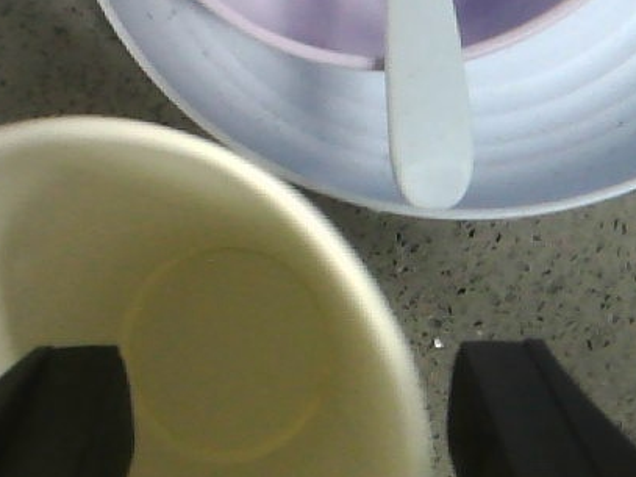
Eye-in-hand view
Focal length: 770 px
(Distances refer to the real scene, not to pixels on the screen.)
distance between pixel x=424, y=8 and pixel x=525, y=449 ... 4.0 in
pixel x=108, y=154 observed depth ... 4.4 in
depth to pixel x=147, y=135 ... 4.0 in
estimated depth of pixel x=199, y=207 ... 5.6 in
Euclidean distance pixel x=199, y=207 to pixel x=108, y=154 ... 1.4 in
